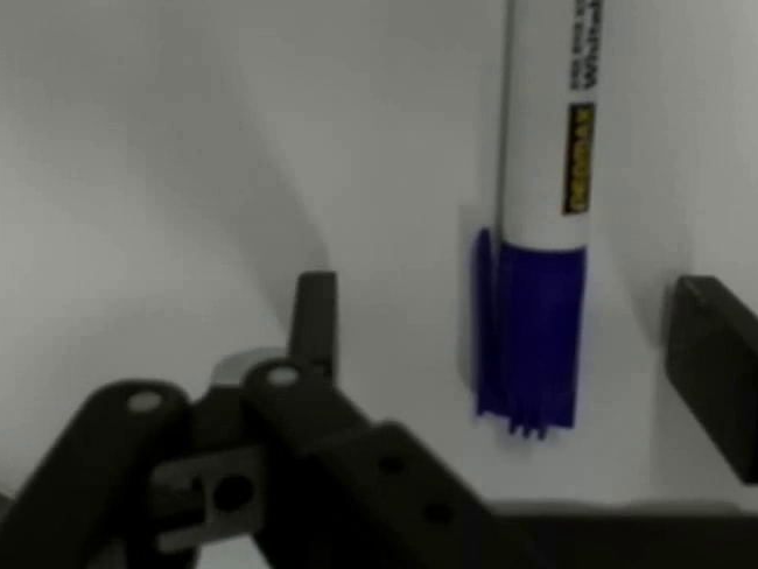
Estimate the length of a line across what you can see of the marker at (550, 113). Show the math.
Actual size ≈ 1.6 cm
Opposite edges: (504, 110), (595, 117)
Apparent size = √((595 - 504)² + (117 - 110)²) = 91 px
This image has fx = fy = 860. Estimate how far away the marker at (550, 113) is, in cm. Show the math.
Distance = focal length · actual size / apparent size = 860 · 1.6 / 91 = 15.1 cm
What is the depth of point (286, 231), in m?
0.166
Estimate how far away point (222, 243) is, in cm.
16.7
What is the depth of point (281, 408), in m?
0.115
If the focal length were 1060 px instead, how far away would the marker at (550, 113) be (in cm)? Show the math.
Distance = focal length · actual size / apparent size = 1060 · 1.6 / 91 = 18.6 cm
